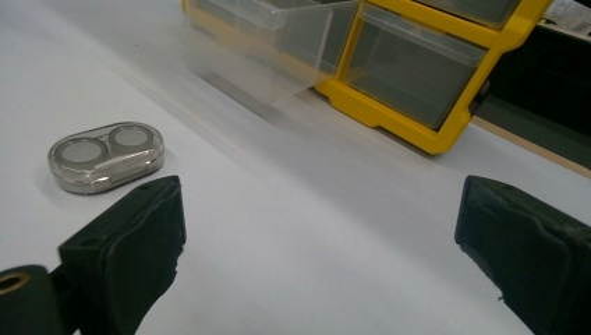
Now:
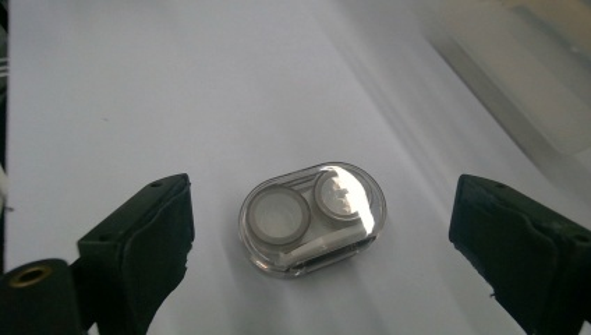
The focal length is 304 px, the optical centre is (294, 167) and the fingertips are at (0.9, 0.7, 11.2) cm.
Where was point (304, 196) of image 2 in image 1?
[102, 140]
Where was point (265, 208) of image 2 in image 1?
[70, 150]
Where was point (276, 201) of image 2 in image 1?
[79, 145]
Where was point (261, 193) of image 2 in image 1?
[66, 142]
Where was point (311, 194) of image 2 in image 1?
[107, 139]
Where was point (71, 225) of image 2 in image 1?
out of view
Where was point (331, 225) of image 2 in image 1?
[123, 152]
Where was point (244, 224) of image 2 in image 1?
[53, 159]
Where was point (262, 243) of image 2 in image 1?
[68, 164]
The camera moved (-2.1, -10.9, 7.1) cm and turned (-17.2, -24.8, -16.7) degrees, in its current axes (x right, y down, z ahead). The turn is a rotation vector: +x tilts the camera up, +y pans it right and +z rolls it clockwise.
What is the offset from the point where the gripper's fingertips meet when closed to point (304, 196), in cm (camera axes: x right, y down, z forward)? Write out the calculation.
Same point in image 1: (102, 140)
Lens distortion: small
Without the rotation = (102, 140) rotated by (17.2, 24.8, 16.7) degrees = (271, 20)
Disparity in y = 20 - 196 = -176 px
Pixels from centre = 20 - 167 = -147 px
Depth = (focal length * move down - pixels from centre * move ahead) / disparity = (304 * (-10.9) - (-147) * 7.1) / (-176) = (-3313.6 - (-1043.7)) / (-176) = -2269.9 / (-176) = 12.9 cm
Right of the camera = (x - centre x) * depth / focal length = (304 - 294) * 12.9 / 304 = 0.4 cm
Down from the camera = (y - centre y) * depth / focal length = (196 - 167) * 12.9 / 304 = 1.2 cm
Offset = (right, down, depth) - fingertips = (0.4, 1.2, 12.9) - (0.9, 0.7, 11.2) = (-0.5, 0.5, 1.7) cm
Between the fingers? maybe
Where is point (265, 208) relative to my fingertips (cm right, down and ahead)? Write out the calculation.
Same point in image 1: (70, 150)
Lens distortion: small
Without the rotation = (70, 150) rotated by (17.2, 24.8, 16.7) degrees = (245, 25)
Disparity in y = 25 - 208 = -183 px
Pixels from centre = 25 - 167 = -142 px
Depth = (focal length * move down - pixels from centre * move ahead) / disparity = (304 * (-10.9) - (-142) * 7.1) / (-183) = (-3313.6 - (-1008.2)) / (-183) = -2305.4 / (-183) = 12.6 cm
Right of the camera = (x - centre x) * depth / focal length = (265 - 294) * 12.6 / 304 = -1.2 cm
Down from the camera = (y - centre y) * depth / focal length = (208 - 167) * 12.6 / 304 = 1.7 cm
Offset = (right, down, depth) - fingertips = (-1.2, 1.7, 12.6) - (0.9, 0.7, 11.2) = (-2.1, 1.0, 1.4) cm
Between the fingers? maybe
